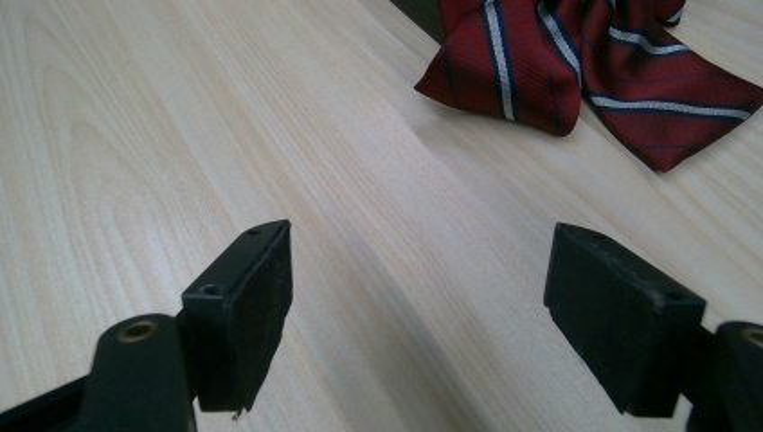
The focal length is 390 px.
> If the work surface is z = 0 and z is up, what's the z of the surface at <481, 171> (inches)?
0 inches.
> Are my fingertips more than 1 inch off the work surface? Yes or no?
Yes.
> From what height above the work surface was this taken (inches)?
6 inches.
